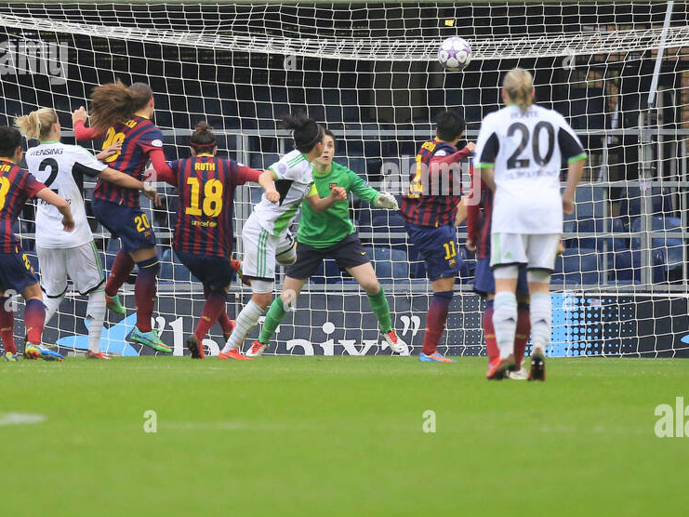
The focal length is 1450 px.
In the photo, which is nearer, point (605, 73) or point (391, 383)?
point (391, 383)

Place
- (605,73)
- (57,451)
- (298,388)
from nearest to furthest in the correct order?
1. (57,451)
2. (298,388)
3. (605,73)

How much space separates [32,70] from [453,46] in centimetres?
606

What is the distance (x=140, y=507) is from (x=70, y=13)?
10725 millimetres

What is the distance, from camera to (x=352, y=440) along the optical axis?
549 cm

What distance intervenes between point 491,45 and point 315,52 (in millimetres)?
2098

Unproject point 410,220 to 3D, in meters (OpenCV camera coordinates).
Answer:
(0.51, -0.29, 11.14)

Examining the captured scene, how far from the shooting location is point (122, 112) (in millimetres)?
10639

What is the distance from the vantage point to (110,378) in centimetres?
842

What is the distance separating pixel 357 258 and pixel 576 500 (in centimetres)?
657

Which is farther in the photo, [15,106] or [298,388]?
[15,106]

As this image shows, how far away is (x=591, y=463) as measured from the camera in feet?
16.0

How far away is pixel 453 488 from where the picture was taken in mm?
4381

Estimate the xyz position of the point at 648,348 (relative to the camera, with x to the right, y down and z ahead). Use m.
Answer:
(2.92, 0.87, 13.88)

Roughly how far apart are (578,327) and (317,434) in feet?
27.5

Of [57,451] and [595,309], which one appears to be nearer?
[57,451]

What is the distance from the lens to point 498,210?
312 inches

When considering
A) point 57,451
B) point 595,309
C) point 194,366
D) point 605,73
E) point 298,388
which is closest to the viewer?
point 57,451

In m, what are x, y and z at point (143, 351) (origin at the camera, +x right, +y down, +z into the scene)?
(-2.00, 0.92, 14.68)

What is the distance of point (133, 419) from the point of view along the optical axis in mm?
6135

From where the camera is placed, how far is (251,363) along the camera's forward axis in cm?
1041

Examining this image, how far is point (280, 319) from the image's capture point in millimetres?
10999

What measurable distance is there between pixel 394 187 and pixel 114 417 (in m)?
9.77
